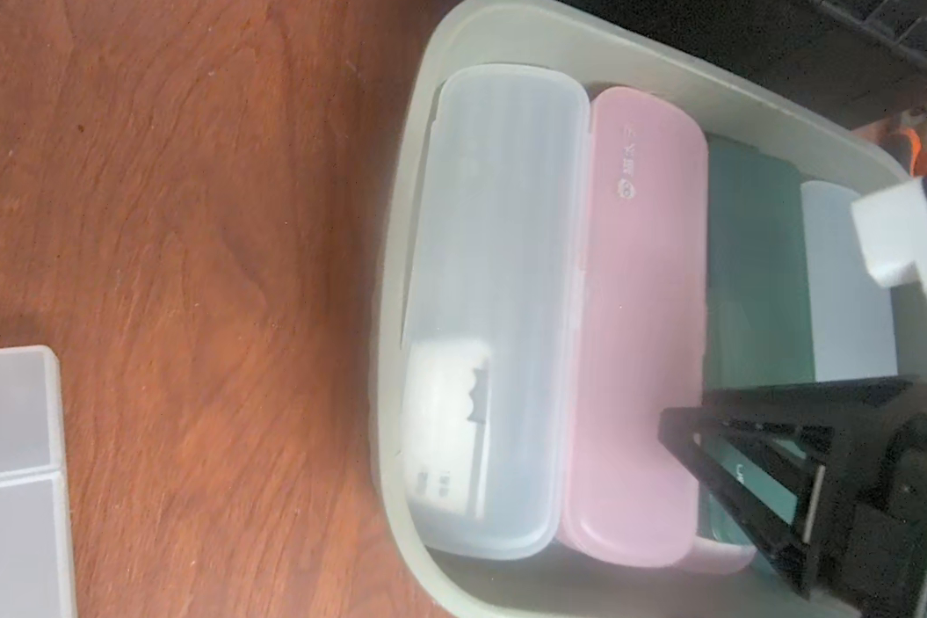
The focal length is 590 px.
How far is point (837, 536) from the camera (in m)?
0.212
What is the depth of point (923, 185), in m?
0.195
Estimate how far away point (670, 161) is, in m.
0.314
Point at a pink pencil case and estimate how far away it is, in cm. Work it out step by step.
Position in the image: (628, 490)
Edges: (653, 567), (689, 118)
Apparent size = sqrt((689 - 653)**2 + (567 - 118)**2) = 450 px
True size ~ 21.8 cm
Distance from the camera = focal length * true size / apparent size = 590 * 21.8 / 450 = 28.6 cm
